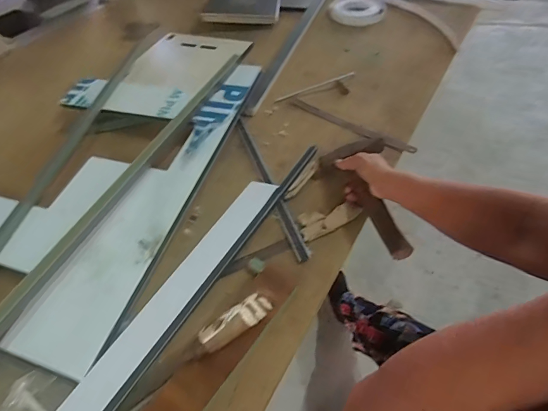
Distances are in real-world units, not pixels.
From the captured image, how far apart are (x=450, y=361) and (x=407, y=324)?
52.5 cm

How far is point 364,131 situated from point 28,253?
66.8cm

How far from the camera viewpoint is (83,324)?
494 millimetres

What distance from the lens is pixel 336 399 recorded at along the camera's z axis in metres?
0.961

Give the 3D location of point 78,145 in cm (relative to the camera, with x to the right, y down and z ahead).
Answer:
(-44.8, -13.8, 79.8)

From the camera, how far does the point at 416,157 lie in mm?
1482

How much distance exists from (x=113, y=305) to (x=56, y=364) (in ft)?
0.303

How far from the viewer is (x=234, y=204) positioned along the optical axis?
2.001 ft

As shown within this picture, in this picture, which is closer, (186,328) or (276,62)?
(186,328)

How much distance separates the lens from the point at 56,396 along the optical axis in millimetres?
448

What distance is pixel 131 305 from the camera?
1.697 ft

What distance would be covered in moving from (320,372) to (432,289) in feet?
1.549

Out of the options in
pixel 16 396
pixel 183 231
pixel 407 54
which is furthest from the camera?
pixel 407 54

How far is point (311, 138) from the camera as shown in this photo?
75.1 cm

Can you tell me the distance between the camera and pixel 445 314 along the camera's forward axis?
3.769 feet

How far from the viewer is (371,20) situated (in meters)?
1.139

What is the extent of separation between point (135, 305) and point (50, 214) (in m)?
0.268

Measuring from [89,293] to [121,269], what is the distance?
51mm

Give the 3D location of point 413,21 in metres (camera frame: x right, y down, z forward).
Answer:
(0.465, -0.616, 1.136)

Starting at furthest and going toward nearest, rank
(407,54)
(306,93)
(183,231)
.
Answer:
1. (407,54)
2. (306,93)
3. (183,231)

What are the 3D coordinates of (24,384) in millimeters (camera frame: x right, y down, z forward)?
(-312, 224, 455)

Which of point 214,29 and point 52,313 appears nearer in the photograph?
point 52,313

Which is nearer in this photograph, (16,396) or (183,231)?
(16,396)
